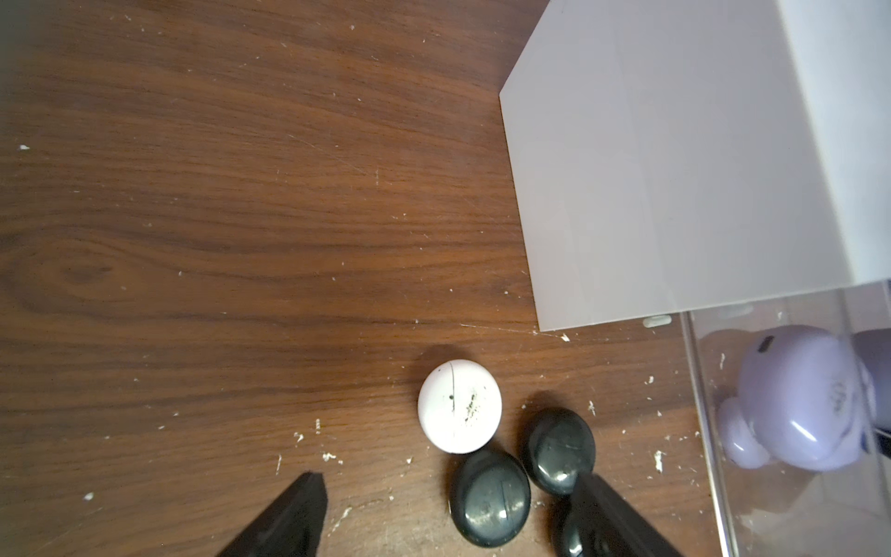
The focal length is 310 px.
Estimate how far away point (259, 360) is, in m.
0.168
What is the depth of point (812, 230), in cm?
8.5
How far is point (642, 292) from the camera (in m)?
0.137
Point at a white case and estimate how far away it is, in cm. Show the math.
Pixel: (459, 406)
Edge pixels: (418, 406), (501, 406)
Size in pixels = 501 − 418 = 83 px
Real size ≈ 4.8 cm
Distance = focal length × real size ÷ size in pixels = 310 × 4.8 ÷ 83 = 17.9 cm
